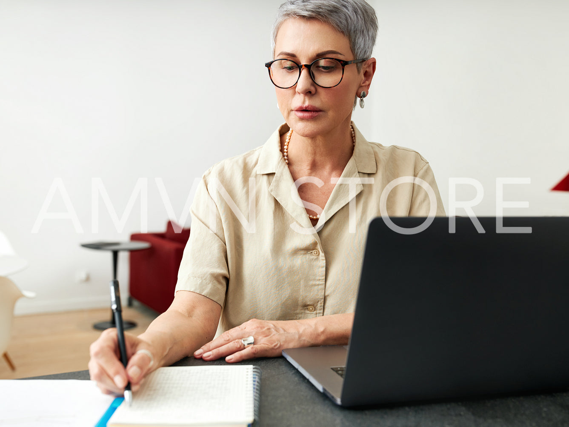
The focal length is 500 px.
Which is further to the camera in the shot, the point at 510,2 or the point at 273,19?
the point at 510,2

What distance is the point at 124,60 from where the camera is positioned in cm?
474

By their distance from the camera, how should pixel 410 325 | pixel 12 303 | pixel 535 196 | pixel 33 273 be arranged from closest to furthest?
pixel 410 325 < pixel 12 303 < pixel 535 196 < pixel 33 273

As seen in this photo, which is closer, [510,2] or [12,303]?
[12,303]

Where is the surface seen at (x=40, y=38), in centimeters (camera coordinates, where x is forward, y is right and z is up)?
(446, -215, 155)

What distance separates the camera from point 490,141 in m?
4.09

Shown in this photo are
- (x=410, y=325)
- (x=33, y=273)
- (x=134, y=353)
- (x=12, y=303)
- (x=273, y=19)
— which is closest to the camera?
(x=410, y=325)

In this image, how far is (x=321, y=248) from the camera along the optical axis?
119cm

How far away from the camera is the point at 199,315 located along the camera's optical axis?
3.39ft

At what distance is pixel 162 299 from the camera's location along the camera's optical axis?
13.1 feet

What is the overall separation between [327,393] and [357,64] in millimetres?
784

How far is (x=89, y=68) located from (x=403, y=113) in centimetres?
304

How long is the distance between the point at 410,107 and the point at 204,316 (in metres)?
4.33

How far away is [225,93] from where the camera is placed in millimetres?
5139

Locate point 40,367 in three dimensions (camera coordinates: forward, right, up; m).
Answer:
(3.14, -1.52, -0.96)

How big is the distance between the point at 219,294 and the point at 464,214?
3.74 m

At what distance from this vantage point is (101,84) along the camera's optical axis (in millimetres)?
4674

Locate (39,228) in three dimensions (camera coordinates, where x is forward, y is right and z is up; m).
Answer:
(4.52, -2.19, -0.14)

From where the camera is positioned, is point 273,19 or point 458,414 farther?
point 273,19

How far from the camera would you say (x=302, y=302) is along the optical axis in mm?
1187

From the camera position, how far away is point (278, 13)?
3.82ft

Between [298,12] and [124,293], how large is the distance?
13.9 feet

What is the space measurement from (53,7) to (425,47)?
133 inches
